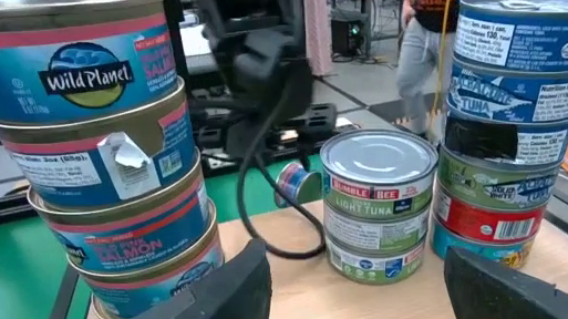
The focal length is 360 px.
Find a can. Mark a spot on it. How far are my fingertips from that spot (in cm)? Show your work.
Where the fingertips would meet: at (362, 255), depth ≈ 10.9 cm
Can: at (379, 161), depth ≈ 25.2 cm
Forward = object depth − fingertip depth = 25.2 − 10.9 = 14.3 cm
Right of the fingertips ≈ 2.6 cm
Down from the fingertips ≈ -4.2 cm
Total distance = √(forward² + right² + down²) = √(14.3² + 2.6² + (-4.2)²) = 15.1 cm
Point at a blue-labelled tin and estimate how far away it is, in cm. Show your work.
Pixel: (496, 94)
Edge pixels: (518, 122), (521, 72)
Size in the image = √((521 − 518)² + (122 − 72)²) = 50 px
Actual size ≈ 2.9 cm
Distance from the camera = focal length × actual size ÷ size in the image = 360 × 2.9 ÷ 50 = 20.9 cm
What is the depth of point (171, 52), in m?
0.17
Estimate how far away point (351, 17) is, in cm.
479.5
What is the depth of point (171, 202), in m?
0.18
